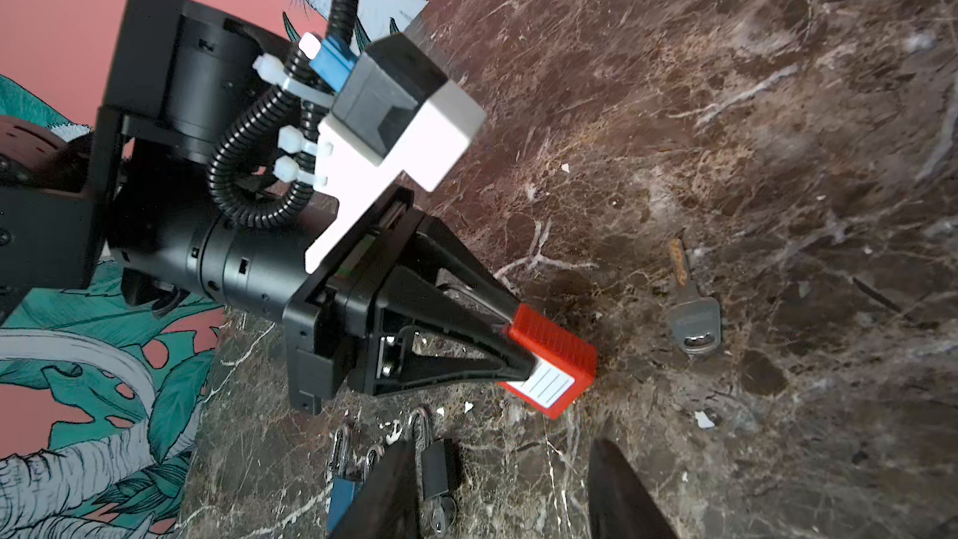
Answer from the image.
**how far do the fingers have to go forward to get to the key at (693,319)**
Roughly 8.9 centimeters.

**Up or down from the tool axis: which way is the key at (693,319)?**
Down.

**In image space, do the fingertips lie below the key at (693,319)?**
Yes.

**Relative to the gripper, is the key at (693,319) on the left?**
No.

